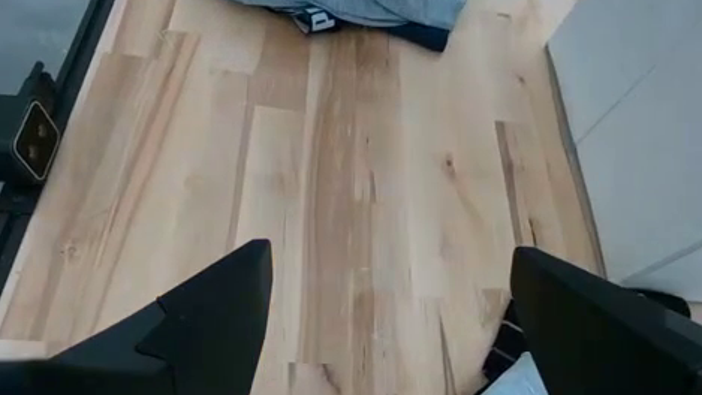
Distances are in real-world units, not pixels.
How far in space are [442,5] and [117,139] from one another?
0.336 m

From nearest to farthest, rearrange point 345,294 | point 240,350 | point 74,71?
1. point 240,350
2. point 345,294
3. point 74,71

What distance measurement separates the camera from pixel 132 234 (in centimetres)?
34.2

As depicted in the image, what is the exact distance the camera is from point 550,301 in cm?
9.1

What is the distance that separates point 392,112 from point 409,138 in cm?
3.0

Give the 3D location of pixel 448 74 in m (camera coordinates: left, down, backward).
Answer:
(-0.096, -0.123, -0.478)

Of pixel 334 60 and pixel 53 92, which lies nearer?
pixel 53 92

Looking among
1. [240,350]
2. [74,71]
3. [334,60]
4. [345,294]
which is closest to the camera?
[240,350]

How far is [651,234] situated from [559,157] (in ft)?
0.401

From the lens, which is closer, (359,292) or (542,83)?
(359,292)

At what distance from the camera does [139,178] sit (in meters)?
0.363

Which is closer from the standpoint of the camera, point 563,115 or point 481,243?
point 481,243

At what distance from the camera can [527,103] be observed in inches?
18.84

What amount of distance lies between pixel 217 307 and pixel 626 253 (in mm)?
381

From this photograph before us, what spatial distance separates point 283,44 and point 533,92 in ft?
0.834

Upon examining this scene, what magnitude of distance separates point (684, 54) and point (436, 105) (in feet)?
0.642

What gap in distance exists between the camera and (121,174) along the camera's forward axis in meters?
0.362

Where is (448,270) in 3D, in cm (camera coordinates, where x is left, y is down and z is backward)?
(-7.5, 5.6, -37.6)

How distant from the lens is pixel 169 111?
39.6cm

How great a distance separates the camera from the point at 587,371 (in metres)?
0.081

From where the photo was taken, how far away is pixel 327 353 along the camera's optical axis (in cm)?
33.0

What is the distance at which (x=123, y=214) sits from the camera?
347 mm

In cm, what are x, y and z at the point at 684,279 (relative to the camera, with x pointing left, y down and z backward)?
(-24.4, 6.0, -35.5)
